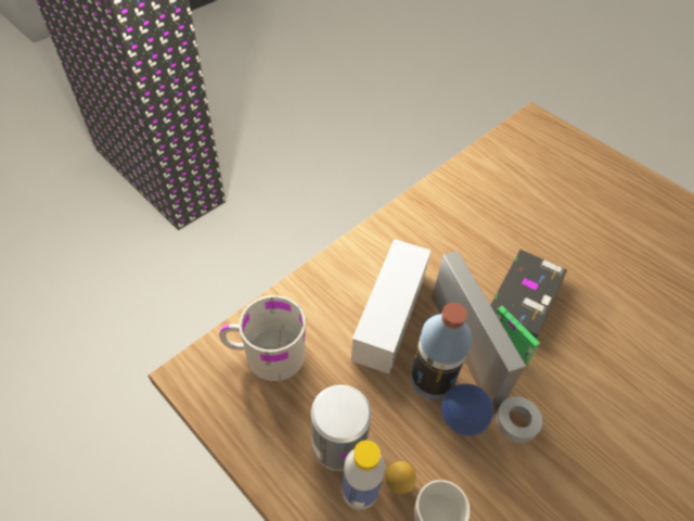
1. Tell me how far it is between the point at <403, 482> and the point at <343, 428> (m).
0.12
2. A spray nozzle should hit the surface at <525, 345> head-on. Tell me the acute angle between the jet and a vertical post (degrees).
89
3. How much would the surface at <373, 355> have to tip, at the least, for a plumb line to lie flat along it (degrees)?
0
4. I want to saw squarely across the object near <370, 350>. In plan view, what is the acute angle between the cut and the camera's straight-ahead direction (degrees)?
70
